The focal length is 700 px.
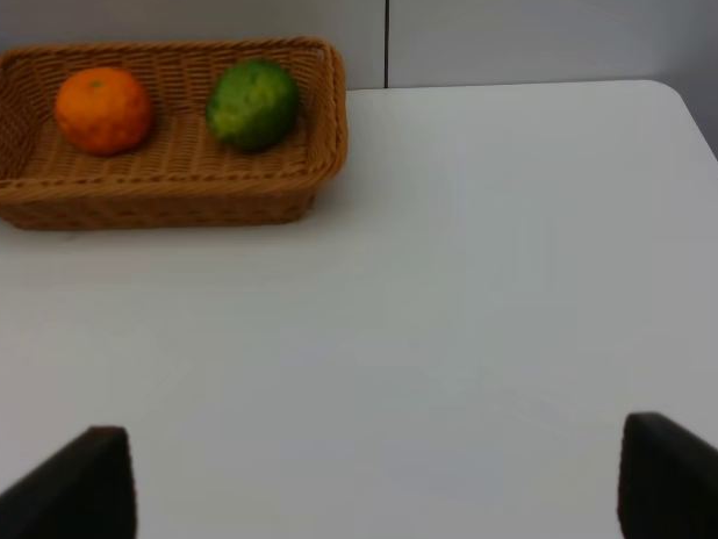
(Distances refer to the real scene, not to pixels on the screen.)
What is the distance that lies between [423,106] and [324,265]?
0.212 m

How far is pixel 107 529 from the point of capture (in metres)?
0.104

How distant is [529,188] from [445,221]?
0.078m

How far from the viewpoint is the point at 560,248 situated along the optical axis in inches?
20.32

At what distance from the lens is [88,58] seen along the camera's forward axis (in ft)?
1.979

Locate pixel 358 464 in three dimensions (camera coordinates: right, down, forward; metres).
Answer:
(0.000, 0.112, 0.404)

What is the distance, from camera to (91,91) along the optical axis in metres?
0.559

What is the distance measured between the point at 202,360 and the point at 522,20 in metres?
0.398

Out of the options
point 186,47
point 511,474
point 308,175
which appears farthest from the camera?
point 186,47

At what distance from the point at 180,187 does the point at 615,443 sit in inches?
12.62

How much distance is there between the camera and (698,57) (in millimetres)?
643

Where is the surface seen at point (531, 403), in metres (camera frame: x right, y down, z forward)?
(0.105, 0.082, 0.427)

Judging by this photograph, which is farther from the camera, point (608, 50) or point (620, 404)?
point (608, 50)

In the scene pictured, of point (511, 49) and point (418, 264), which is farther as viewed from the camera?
point (511, 49)

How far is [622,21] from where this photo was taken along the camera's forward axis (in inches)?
24.23

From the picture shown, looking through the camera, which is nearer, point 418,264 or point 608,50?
point 418,264

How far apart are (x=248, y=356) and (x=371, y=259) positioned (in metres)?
0.118

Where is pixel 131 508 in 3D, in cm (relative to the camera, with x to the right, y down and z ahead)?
(-3.8, 4.0, 11.8)

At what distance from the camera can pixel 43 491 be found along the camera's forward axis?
8.8cm

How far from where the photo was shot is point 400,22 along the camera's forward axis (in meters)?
0.613

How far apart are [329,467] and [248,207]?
8.06 inches

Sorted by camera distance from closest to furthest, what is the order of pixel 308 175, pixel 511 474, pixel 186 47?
pixel 511 474 < pixel 308 175 < pixel 186 47

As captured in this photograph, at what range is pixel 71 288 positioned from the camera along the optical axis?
19.81 inches
